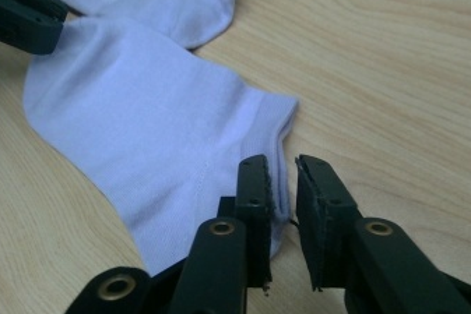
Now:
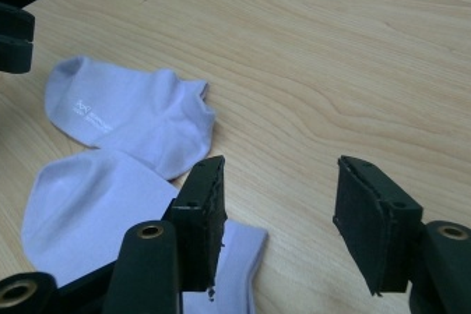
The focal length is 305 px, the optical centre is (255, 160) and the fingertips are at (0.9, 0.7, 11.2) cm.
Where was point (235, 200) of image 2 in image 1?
[261, 71]
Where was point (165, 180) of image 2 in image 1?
[182, 47]
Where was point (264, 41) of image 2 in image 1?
out of view
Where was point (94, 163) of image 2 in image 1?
[100, 28]
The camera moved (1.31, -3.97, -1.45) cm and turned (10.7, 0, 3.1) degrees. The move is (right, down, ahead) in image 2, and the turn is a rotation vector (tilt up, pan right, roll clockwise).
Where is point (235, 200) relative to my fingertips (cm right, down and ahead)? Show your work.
In image 1: (261, 71)
Lens distortion: small
Corrected for the turn = (261, 71) rotated by (-10.7, 0, -3.1) degrees = (258, 130)
Disparity in y = 130 - 200 = -70 px
Pixels from centre = 130 - 160 = -30 px
Depth = (focal length * move down - pixels from centre * move ahead) / disparity = (305 * (-3.97) - (-30) * (-1.45)) / (-70) = (-1210.85 - 43.5) / (-70) = -1254.35 / (-70) = 17.9 cm
Right of the camera = (x - centre x) * depth / focal length = (235 - 255) * 17.9 / 305 = -1.2 cm
Down from the camera = (y - centre y) * depth / focal length = (200 - 160) * 17.9 / 305 = 2.3 cm
Offset = (right, down, depth) - fingertips = (-1.2, 2.3, 17.9) - (0.9, 0.7, 11.2) = (-2.1, 1.6, 6.7) cm
Between the fingers? no
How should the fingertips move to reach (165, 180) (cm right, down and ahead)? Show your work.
In image 1: (182, 47)
Lens distortion: small
Corrected for the turn = (182, 47) rotated by (-10.7, 0, -3.1) degrees = (181, 112)
Disparity in y = 112 - 180 = -68 px
Pixels from centre = 112 - 160 = -48 px
Depth = (focal length * move down - pixels from centre * move ahead) / disparity = (305 * (-3.97) - (-48) * (-1.45)) / (-68) = (-1210.85 - 69.6) / (-68) = -1280.45 / (-68) = 18.8 cm
Right of the camera = (x - centre x) * depth / focal length = (165 - 255) * 18.8 / 305 = -5.5 cm
Down from the camera = (y - centre y) * depth / focal length = (180 - 160) * 18.8 / 305 = 1.2 cm
Offset = (right, down, depth) - fingertips = (-5.5, 1.2, 18.8) - (0.9, 0.7, 11.2) = (-6.4, 0.5, 7.6) cm
Between the fingers? no
